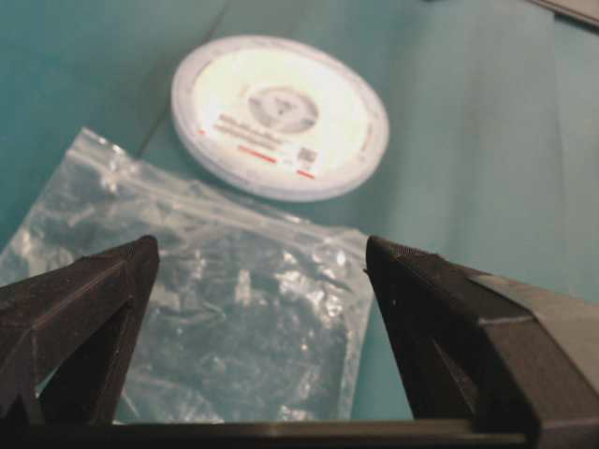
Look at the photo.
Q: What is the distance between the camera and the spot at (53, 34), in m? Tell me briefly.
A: The spot at (53, 34) is at a depth of 0.462 m.
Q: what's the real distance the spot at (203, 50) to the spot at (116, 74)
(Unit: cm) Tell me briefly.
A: The spot at (116, 74) lies at a distance from the spot at (203, 50) of about 7.2 cm.
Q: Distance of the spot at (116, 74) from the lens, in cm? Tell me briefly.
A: The z-distance from the camera to the spot at (116, 74) is 45.2 cm.
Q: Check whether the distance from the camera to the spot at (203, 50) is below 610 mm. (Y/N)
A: Y
